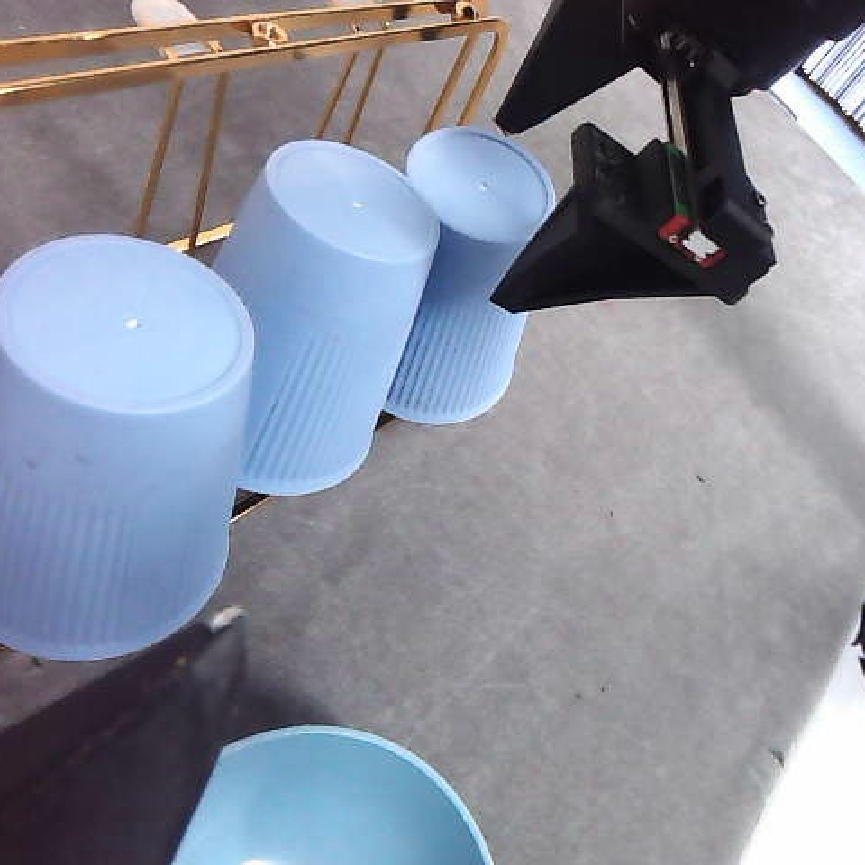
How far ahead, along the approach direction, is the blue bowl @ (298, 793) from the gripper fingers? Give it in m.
0.107 m.
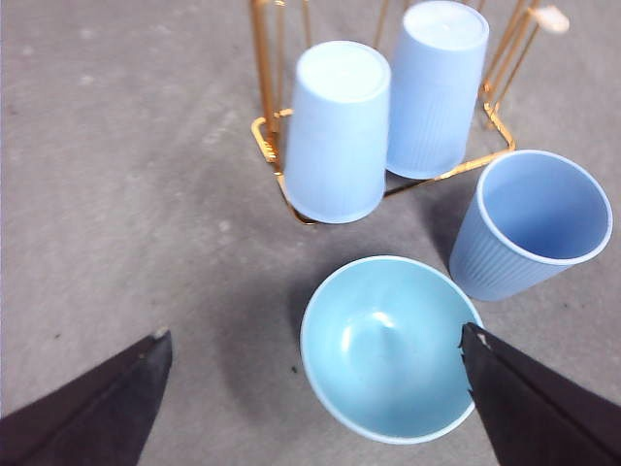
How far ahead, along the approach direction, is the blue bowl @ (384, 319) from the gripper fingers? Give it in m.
0.190 m.
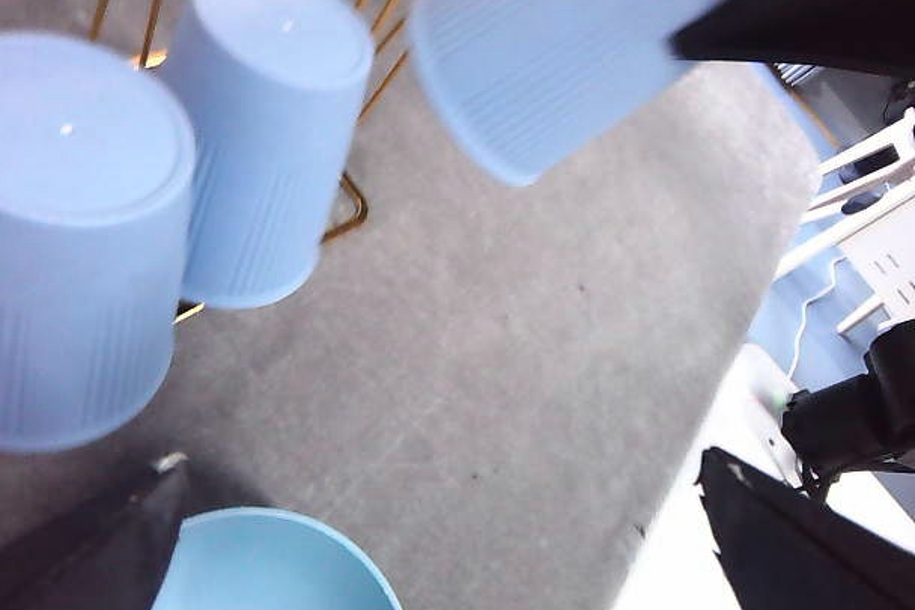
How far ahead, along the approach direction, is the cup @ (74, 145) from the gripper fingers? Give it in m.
0.054 m.
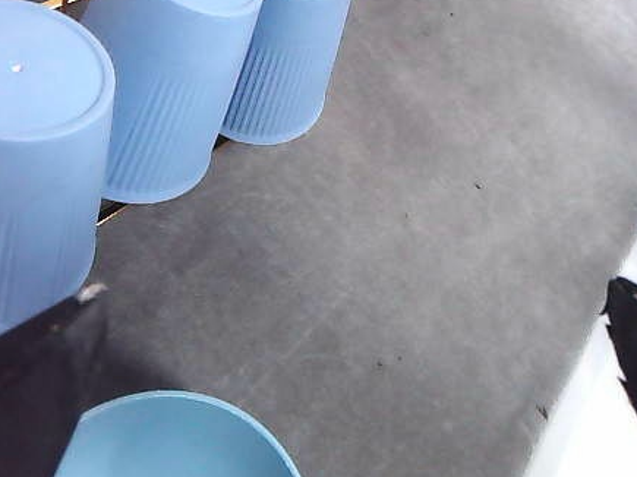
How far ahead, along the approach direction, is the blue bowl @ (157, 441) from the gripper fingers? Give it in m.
0.106 m.
